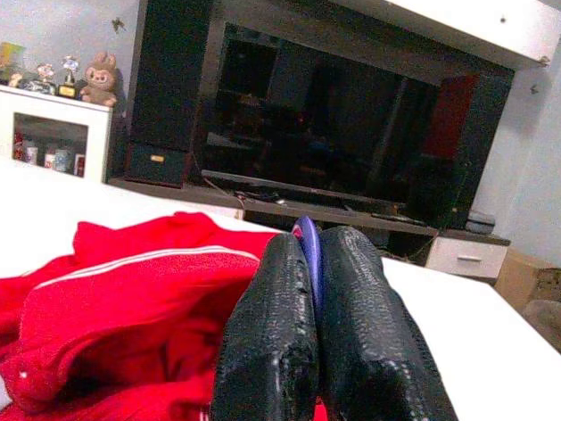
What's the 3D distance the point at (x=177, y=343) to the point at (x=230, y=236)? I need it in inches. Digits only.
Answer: 15.4
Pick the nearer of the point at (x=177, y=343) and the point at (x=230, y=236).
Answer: point at (x=177, y=343)
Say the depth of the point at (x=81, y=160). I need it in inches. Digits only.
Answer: 55.8
